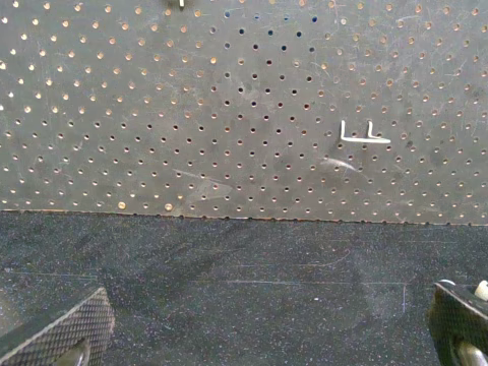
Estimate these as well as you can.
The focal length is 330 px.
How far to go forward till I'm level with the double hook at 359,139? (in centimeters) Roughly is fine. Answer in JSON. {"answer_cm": 26}
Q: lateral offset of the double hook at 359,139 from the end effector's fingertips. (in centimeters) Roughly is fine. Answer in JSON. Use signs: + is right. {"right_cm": 8}
